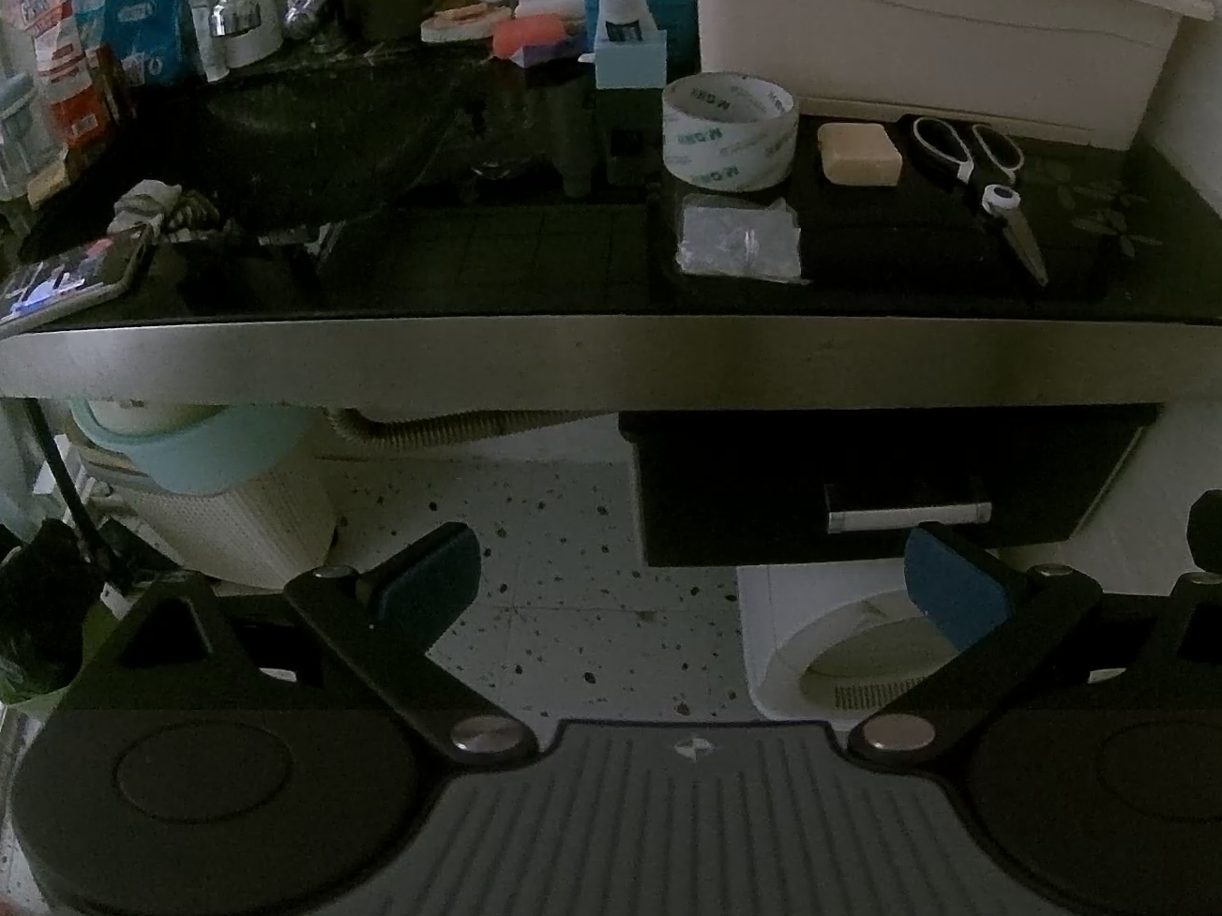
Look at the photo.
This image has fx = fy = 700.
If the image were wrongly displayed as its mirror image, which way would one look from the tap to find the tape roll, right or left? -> Left
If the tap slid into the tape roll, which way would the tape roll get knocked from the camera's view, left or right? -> Right
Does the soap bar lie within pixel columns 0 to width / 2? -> No
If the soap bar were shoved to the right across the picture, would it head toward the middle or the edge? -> The edge
